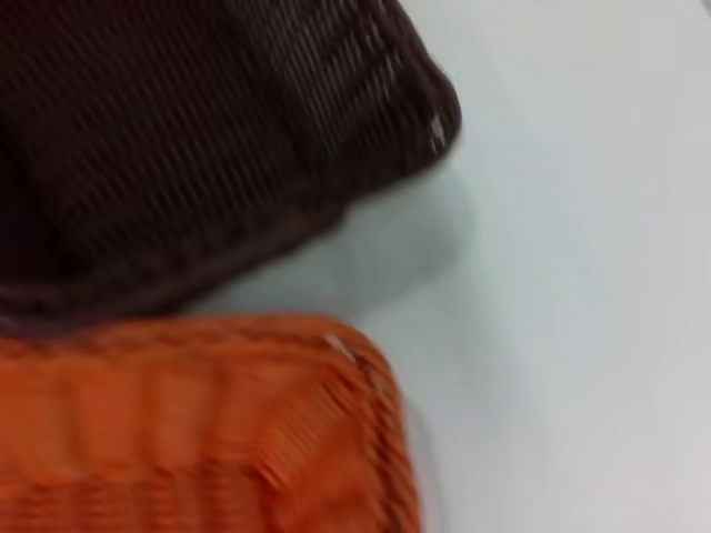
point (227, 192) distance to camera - 349 millimetres
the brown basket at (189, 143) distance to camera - 354 millimetres
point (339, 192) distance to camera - 253 millimetres
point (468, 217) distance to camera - 367 millimetres
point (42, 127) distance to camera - 346 millimetres
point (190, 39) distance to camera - 370 millimetres
